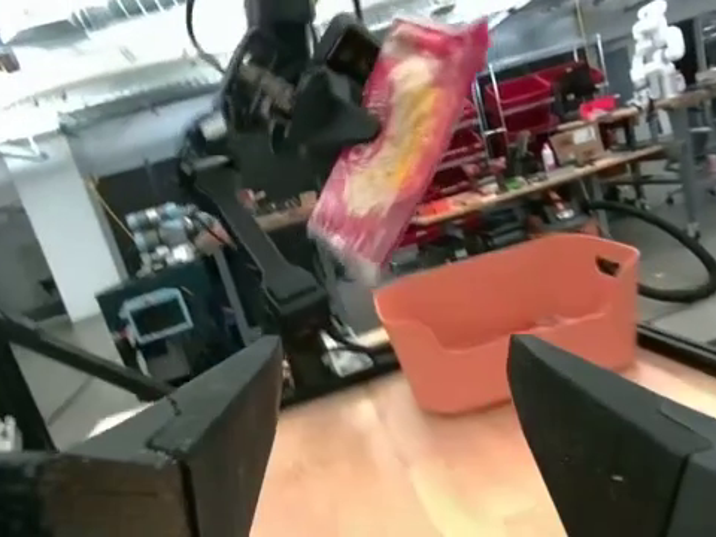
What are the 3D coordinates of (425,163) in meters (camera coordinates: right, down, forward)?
(0.042, -0.065, 0.301)

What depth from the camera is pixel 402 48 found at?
0.318 metres

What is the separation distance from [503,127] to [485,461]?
4423 millimetres

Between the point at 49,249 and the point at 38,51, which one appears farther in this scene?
the point at 49,249

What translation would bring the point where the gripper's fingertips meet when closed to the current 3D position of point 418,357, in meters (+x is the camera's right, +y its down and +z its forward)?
(0.052, 0.069, 0.373)

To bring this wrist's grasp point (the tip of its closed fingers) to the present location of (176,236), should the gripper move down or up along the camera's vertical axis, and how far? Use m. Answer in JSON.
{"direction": "up", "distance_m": 0.191}

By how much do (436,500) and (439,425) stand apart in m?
0.109

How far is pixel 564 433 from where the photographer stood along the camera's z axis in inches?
3.28

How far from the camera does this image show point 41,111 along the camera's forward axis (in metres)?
4.329

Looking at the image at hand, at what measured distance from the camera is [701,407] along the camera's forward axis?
0.413 meters

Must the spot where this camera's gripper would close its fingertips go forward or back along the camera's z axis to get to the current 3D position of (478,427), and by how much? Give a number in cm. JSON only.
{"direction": "forward", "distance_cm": 36.4}

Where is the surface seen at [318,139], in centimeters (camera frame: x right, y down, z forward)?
(-2.9, -9.4, 35.0)

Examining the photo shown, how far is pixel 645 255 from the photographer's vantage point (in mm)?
3164

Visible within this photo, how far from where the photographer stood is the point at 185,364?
2.549 metres

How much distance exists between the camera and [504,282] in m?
0.632

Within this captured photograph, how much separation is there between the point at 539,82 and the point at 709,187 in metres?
1.716

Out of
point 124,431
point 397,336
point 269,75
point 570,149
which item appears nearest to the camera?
point 124,431

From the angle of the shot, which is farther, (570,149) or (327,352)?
(570,149)

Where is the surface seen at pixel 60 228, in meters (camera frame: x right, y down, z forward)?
(-2.869, -0.380, 4.551)

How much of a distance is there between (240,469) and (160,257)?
8.938ft

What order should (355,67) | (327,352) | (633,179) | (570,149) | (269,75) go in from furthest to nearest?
(633,179)
(570,149)
(327,352)
(355,67)
(269,75)

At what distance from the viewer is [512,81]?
14.677 feet

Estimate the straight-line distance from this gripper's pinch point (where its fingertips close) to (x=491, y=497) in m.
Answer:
0.328

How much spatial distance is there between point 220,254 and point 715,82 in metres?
3.233

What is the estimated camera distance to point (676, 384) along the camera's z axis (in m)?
0.453

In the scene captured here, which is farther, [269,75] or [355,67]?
[355,67]

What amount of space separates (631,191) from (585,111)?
0.722 metres
